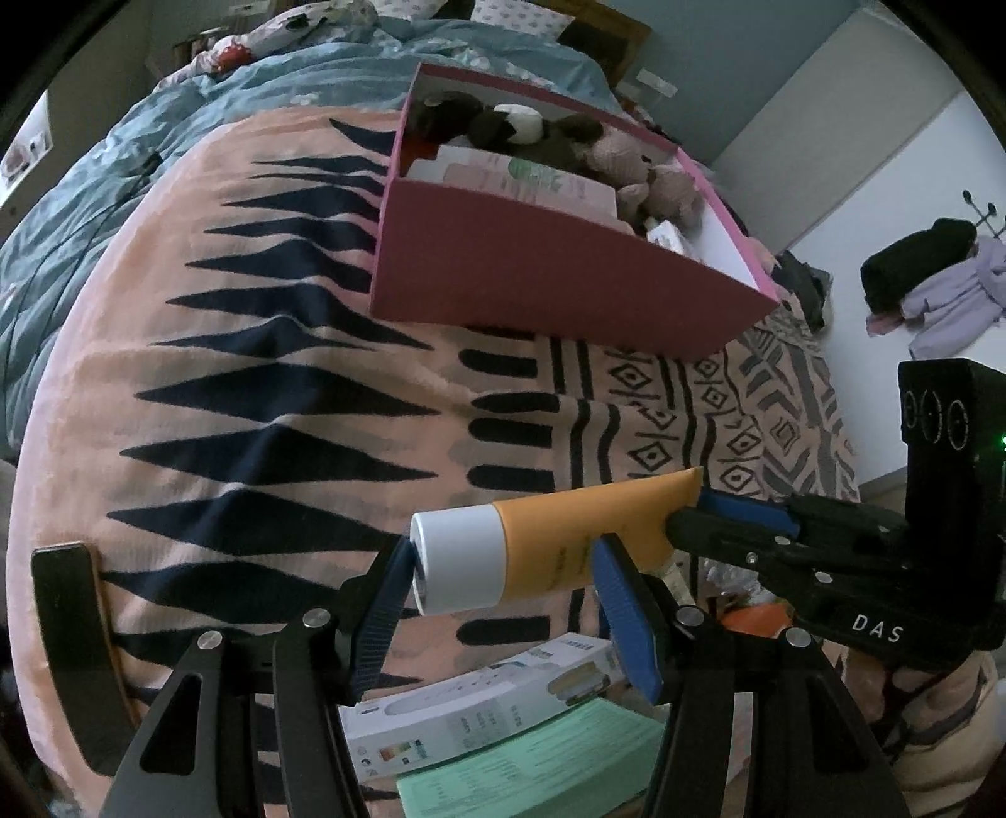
### For reaching the white carton located at <427, 725>, does the pink box located at <463, 257> go up or down in the picture?
down

### is a 4cm opening between the fingers too small for the white cap located at <459, 543>? Return a boolean.
false

### Image-space vertical direction of the pink box located at <463, 257> relative to the white cap located at <459, 543>: up or down?
up

### The pink box located at <463, 257> stays put while the white carton located at <427, 725> is moved to it. Is that move closer to the camera or farther from the camera?
farther

### Which way does the pink box located at <463, 257> need to move relative to the camera to reach the white cap located at <459, 543>, farther or closer?
closer

